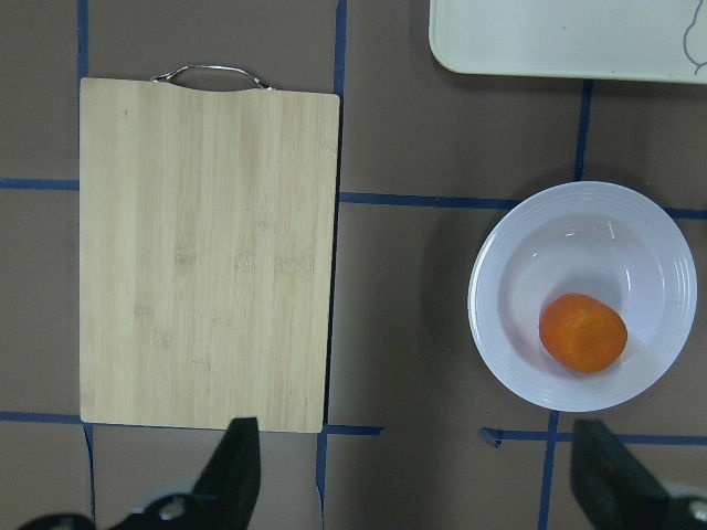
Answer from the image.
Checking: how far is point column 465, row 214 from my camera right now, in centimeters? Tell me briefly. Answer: Looking through the camera, point column 465, row 214 is about 50.7 cm away.
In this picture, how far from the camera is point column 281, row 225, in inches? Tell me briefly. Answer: The camera sees point column 281, row 225 at a depth of 19.5 in.
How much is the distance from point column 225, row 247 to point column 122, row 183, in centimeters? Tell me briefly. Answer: As the crow flies, point column 225, row 247 to point column 122, row 183 is 11.5 cm.
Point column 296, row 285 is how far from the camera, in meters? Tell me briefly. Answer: Point column 296, row 285 sits 0.503 m from the camera.
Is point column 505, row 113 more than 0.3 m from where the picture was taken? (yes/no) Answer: yes
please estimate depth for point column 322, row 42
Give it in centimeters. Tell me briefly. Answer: From where the picture was taken, point column 322, row 42 is about 48.2 cm away.
